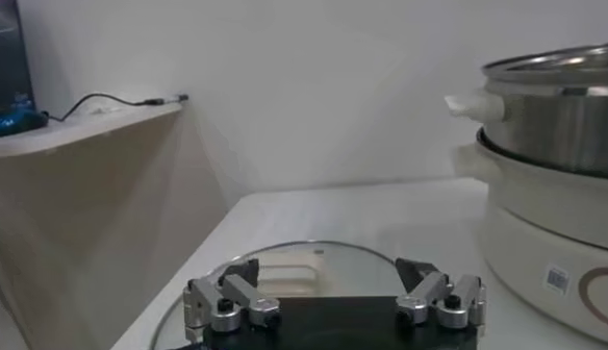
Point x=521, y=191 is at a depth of 29.3 cm.
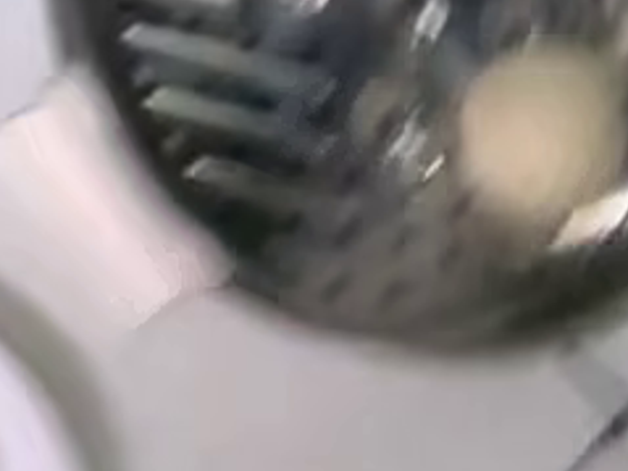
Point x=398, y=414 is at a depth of 51.2 cm.
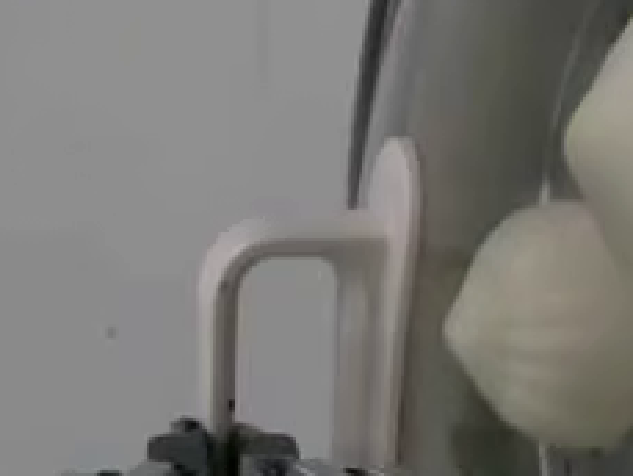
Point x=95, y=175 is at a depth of 49.2 cm.
